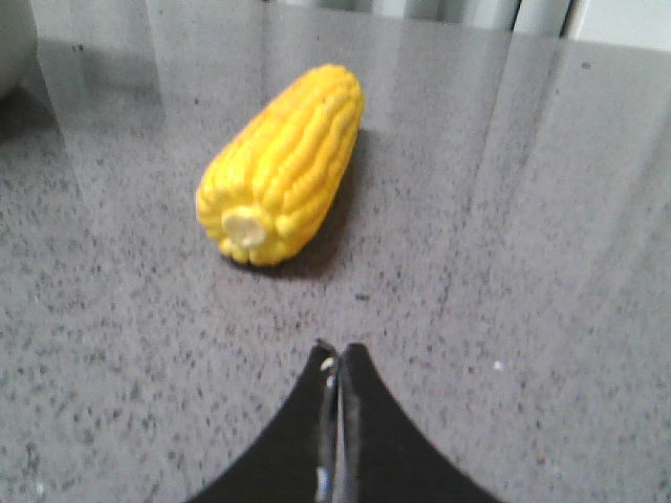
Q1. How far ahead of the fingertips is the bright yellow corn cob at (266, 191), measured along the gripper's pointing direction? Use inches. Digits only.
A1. 3.5

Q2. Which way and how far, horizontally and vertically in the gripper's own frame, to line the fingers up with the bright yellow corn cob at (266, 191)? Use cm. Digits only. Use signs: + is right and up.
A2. -2.7, 2.0

